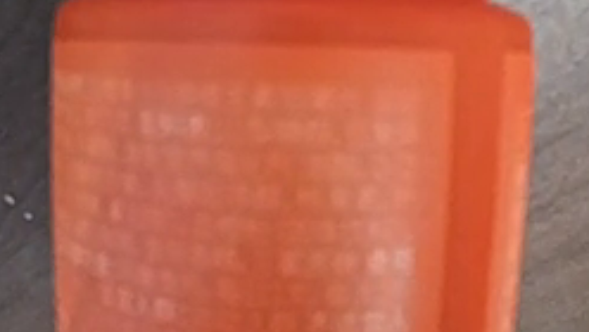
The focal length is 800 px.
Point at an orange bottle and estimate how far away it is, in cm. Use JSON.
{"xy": [295, 88], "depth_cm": 6.3}
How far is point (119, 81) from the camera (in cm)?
6.9
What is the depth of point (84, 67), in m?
0.07
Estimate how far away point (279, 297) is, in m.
0.06
